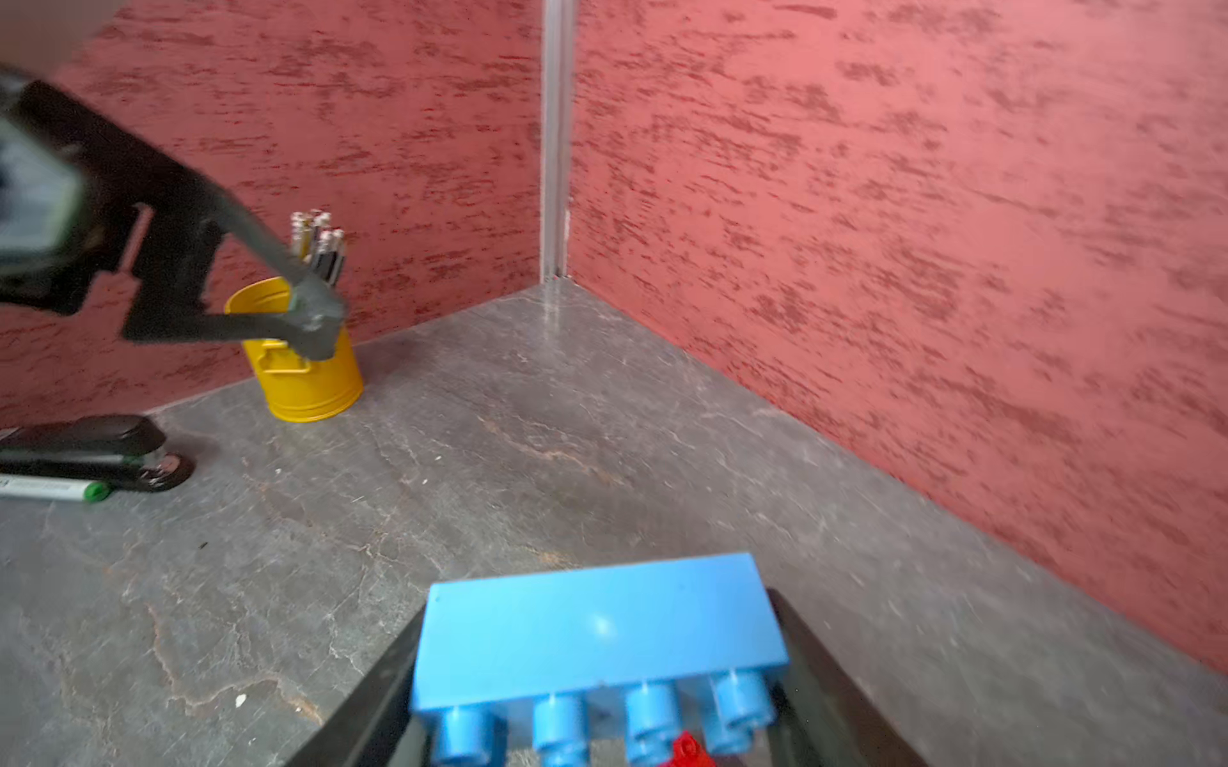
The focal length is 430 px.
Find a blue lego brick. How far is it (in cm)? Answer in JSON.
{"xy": [641, 653], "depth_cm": 7.2}
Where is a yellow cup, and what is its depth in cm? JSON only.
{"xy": [309, 390], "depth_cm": 43.7}
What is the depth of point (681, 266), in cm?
61.8
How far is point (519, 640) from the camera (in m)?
0.073
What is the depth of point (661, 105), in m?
0.551
